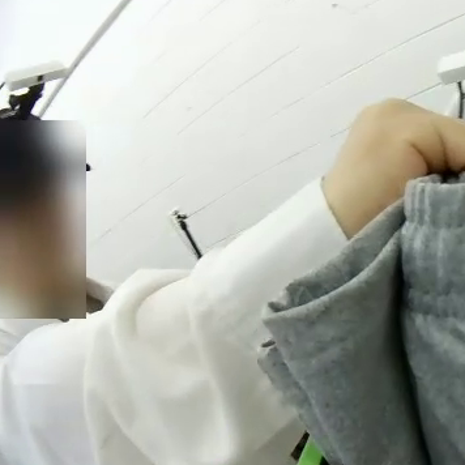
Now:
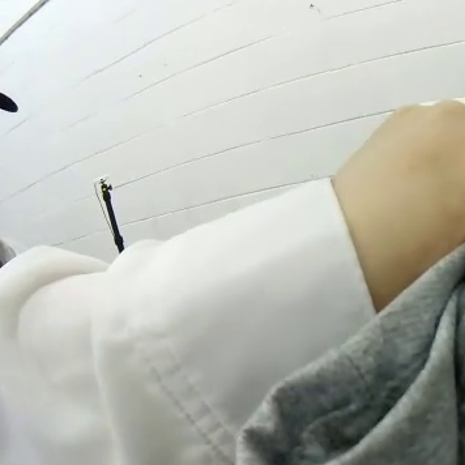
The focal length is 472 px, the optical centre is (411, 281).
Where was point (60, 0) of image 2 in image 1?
[92, 56]
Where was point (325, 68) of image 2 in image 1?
[363, 61]
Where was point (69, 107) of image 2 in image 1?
[129, 151]
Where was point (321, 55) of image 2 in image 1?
[356, 49]
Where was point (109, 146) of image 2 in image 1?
[176, 178]
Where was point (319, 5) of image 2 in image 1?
[342, 3]
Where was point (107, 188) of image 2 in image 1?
[182, 218]
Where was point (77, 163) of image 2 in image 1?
[149, 200]
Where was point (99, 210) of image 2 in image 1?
[179, 239]
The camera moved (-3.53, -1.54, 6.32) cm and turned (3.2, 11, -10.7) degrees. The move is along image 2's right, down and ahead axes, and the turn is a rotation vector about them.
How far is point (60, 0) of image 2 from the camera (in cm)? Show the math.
Match in image 1: (92, 56)
Lens distortion: too large to triangulate
Depth: about 154.3 cm
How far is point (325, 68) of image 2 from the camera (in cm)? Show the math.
Match in image 1: (363, 61)
Lens distortion: too large to triangulate
Depth: about 158.0 cm
